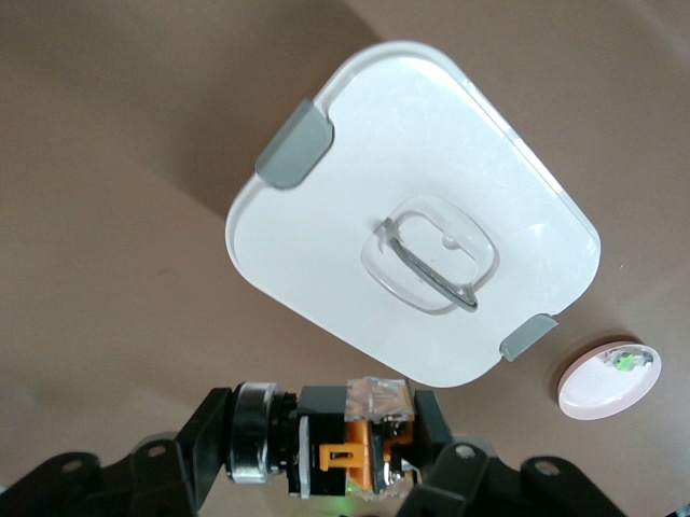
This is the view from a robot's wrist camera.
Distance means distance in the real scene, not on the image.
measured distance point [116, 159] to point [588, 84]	52 centimeters
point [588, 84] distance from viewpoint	47 centimeters
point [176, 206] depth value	47 centimeters
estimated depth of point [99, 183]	45 centimeters
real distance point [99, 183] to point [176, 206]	8 centimeters
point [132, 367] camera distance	58 centimeters
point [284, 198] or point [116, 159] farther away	Point [116, 159]
